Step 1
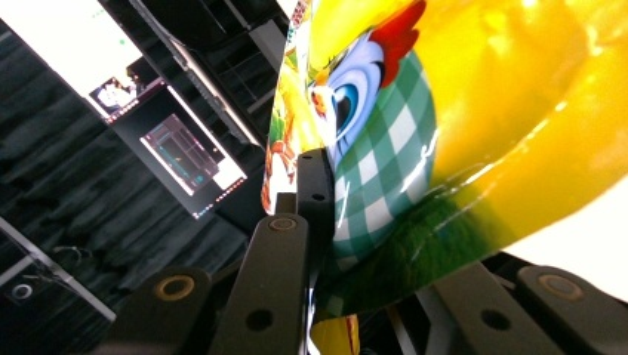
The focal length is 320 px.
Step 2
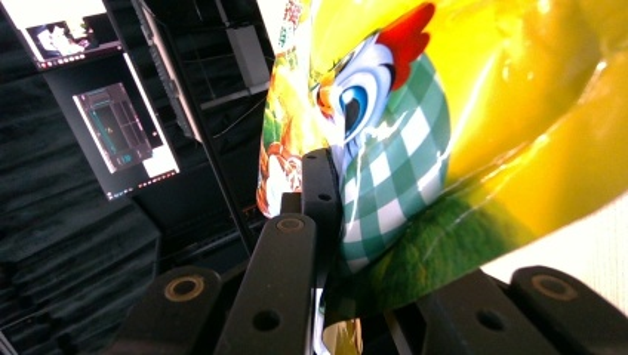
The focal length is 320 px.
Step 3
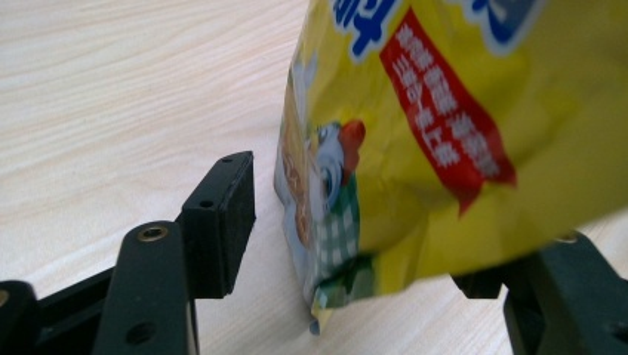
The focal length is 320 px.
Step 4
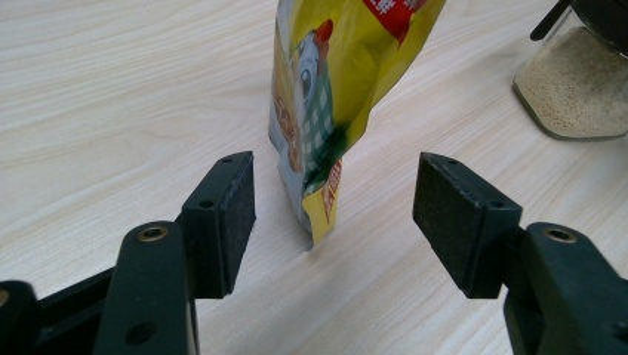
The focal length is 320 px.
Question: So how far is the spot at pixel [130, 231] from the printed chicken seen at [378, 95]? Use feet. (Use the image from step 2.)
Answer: Straight line: 7 feet.

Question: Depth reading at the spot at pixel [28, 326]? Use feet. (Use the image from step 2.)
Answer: About 6 feet.

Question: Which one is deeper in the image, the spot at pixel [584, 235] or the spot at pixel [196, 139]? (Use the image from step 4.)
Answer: The spot at pixel [196, 139] is farther.

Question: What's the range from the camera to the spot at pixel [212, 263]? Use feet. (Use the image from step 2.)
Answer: I'd say 6 feet.

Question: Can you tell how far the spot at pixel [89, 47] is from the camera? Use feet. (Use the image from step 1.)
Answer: Looks like 5 feet.

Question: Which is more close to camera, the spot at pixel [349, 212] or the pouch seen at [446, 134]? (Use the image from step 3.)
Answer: The pouch seen at [446, 134] is closer to the camera.

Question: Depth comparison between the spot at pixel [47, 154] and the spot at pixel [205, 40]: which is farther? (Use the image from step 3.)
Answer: That would be the spot at pixel [205, 40].

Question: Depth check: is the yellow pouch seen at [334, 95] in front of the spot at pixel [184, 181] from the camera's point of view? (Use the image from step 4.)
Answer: Yes

